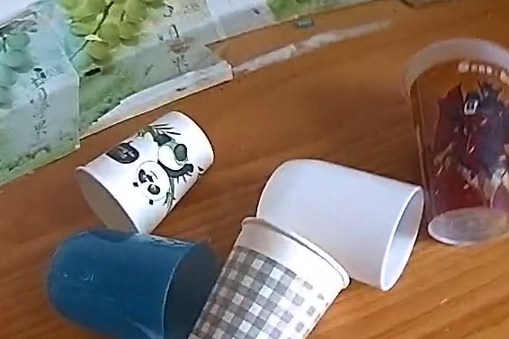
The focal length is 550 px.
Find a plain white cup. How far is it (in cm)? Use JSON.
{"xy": [363, 218], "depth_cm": 30.7}
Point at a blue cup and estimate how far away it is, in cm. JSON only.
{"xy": [129, 287], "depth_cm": 30.2}
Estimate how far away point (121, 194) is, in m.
0.338
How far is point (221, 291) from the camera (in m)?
0.292
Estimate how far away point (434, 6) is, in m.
0.494
